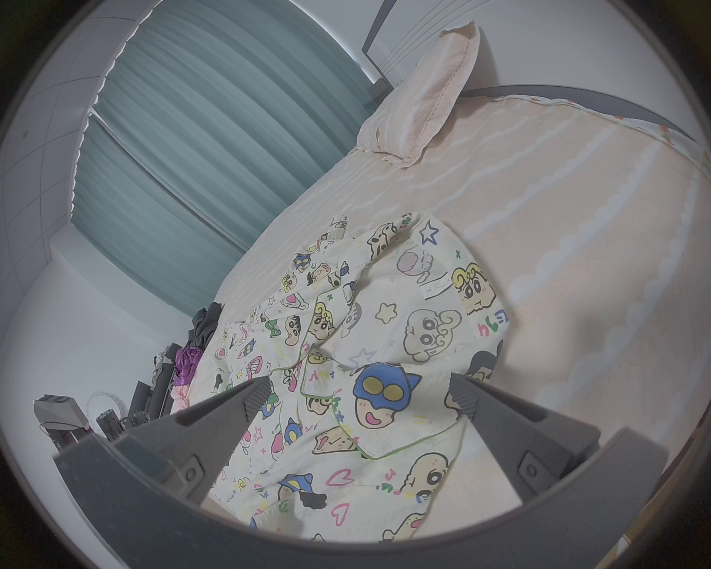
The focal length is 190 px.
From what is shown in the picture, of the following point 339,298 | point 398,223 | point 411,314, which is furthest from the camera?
point 339,298

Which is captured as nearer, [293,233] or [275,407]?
[275,407]

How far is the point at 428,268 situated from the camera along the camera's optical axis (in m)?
0.18

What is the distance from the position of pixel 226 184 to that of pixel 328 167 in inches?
33.87

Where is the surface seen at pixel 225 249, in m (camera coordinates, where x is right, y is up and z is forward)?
(-1.263, 0.347, 1.635)

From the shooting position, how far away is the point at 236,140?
1080mm

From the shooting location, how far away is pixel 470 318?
0.396 ft

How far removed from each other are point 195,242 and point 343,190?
1820 millimetres

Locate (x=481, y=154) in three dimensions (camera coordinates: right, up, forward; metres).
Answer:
(0.197, 0.203, 0.229)

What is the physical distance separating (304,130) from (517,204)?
5.027 feet

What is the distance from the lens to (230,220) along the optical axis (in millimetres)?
1480

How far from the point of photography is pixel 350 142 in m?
1.24

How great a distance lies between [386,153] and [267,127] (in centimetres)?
121.0

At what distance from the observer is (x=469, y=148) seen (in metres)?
0.26

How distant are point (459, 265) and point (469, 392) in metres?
0.11

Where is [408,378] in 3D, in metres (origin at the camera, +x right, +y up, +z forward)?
(0.031, -0.055, 0.104)

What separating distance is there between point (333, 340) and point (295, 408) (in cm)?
8.9

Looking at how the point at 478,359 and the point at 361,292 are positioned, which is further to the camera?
the point at 361,292

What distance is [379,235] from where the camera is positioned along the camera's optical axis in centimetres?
20.9

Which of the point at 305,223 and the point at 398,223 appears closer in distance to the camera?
the point at 398,223

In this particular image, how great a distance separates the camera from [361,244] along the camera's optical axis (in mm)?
225

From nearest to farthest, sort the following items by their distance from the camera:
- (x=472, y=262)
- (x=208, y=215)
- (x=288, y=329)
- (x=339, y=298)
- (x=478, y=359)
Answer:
1. (x=478, y=359)
2. (x=472, y=262)
3. (x=339, y=298)
4. (x=288, y=329)
5. (x=208, y=215)

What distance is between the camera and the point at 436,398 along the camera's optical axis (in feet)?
0.33
